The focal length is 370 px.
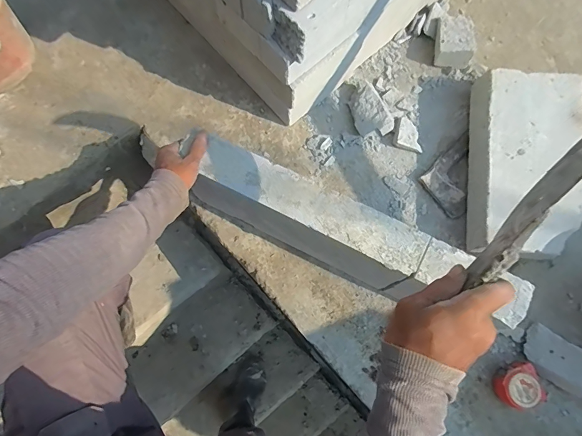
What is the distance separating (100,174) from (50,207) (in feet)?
0.43

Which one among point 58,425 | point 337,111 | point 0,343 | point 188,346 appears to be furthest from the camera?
point 188,346

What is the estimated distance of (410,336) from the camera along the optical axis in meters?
0.34

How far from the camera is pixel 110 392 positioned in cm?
50.9

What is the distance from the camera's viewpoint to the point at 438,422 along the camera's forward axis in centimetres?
33.3

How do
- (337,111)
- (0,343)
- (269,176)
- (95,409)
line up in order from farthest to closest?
1. (337,111)
2. (269,176)
3. (95,409)
4. (0,343)

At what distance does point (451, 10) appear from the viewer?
0.93 metres

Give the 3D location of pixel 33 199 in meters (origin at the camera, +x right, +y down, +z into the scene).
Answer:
(-0.565, -0.041, 0.796)

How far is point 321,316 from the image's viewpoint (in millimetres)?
744

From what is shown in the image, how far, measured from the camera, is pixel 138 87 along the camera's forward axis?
0.88 metres

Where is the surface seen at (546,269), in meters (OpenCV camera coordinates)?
(0.525, 0.108, 0.775)

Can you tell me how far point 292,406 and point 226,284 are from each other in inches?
27.05

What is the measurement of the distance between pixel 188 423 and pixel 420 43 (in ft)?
4.51

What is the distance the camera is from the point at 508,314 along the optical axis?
55.2cm

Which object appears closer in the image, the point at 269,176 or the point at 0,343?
the point at 0,343

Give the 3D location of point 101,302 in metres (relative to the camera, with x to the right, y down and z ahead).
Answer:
(-0.288, 0.129, 0.545)

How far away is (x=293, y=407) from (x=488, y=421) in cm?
98.3

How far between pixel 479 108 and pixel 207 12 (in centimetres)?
59.7

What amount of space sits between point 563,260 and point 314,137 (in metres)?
0.58

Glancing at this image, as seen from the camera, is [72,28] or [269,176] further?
[72,28]

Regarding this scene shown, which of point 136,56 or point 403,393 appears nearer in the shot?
point 403,393

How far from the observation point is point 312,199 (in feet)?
1.97

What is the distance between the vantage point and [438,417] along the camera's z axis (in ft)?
1.09
